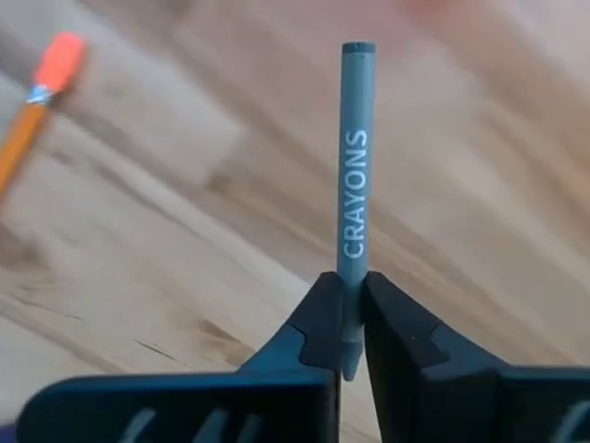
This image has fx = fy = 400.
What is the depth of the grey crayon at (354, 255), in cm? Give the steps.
True span ≈ 7.7 cm
Opposite edges: (352, 379), (359, 42)
Span in the image = √((359 − 352)² + (379 − 42)²) = 337 px
Distance from the camera = focal length × true span ÷ span in the image = 400 × 7.7 ÷ 337 = 9.1 cm
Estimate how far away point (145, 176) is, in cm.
18.0
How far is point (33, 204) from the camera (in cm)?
17.4
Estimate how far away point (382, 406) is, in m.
0.077
